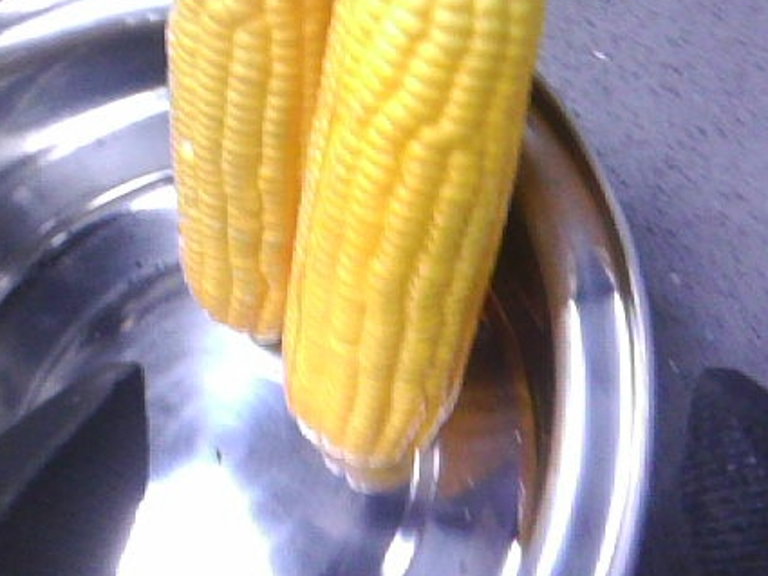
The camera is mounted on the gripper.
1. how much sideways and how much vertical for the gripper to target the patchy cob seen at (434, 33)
2 mm to the right, 40 mm up
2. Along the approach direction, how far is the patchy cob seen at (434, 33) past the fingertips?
70 mm
